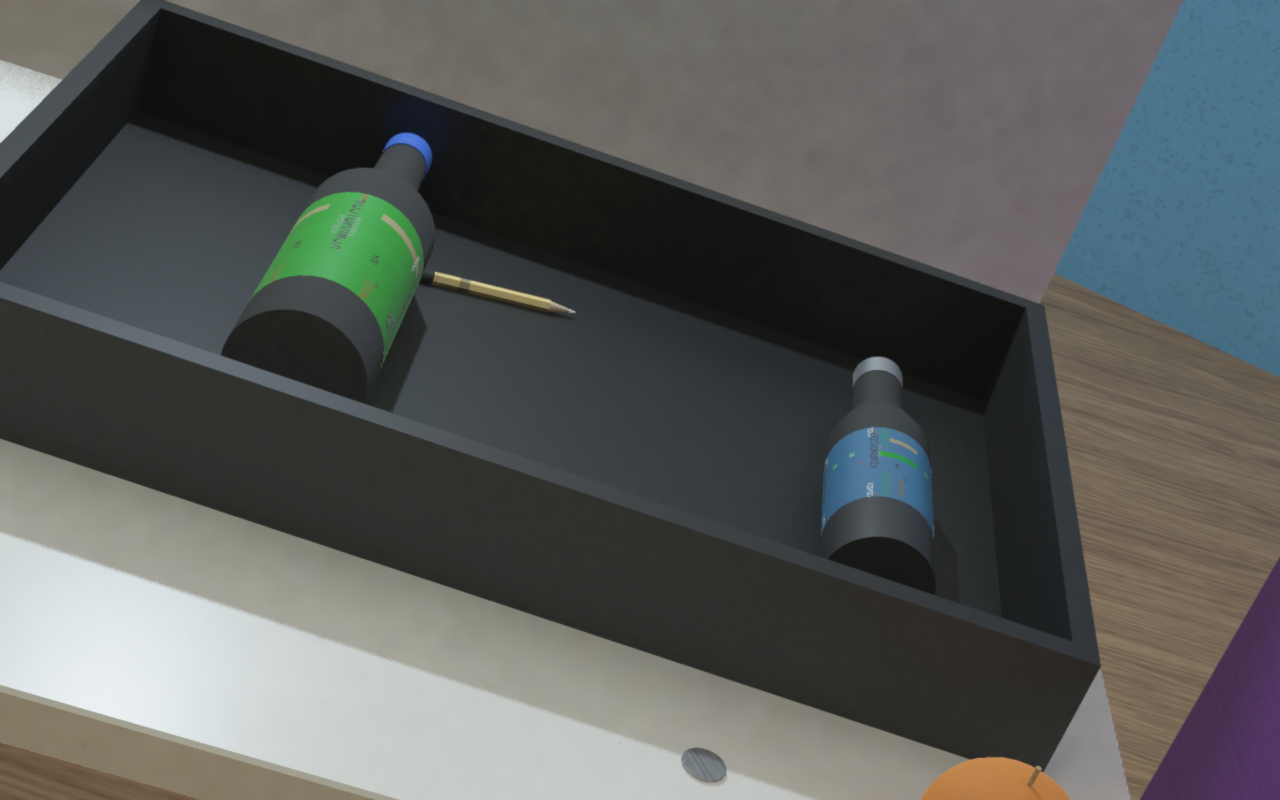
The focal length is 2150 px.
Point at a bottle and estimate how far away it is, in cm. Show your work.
Pixel: (879, 484)
Opposite edges: (824, 476), (931, 476)
Span in pixels = 931 − 824 = 107 px
Real span ≈ 5.8 cm
Depth = focal length × real span ÷ span in pixels = 2150 × 5.8 ÷ 107 = 116.5 cm
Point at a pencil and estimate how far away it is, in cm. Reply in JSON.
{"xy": [492, 292], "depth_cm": 129.6}
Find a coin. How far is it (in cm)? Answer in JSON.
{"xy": [703, 765], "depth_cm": 98.5}
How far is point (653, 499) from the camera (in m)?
1.165
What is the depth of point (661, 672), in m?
1.039
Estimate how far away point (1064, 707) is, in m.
1.040
